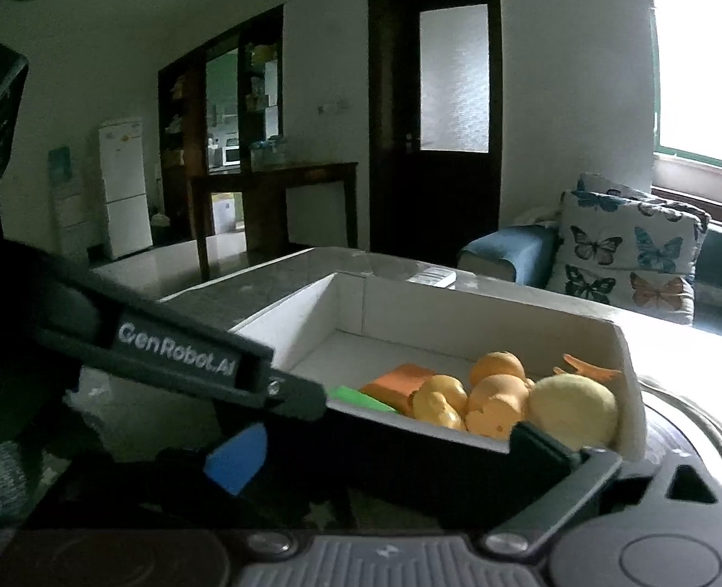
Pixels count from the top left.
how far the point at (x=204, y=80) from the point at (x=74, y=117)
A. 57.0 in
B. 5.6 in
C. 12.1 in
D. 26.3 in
A
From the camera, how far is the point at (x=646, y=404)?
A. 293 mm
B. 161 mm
A
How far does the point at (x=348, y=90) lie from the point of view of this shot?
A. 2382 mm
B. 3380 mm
A
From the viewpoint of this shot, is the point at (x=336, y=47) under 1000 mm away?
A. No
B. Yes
A
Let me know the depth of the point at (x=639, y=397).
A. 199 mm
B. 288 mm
A
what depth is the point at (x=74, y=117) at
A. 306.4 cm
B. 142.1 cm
A
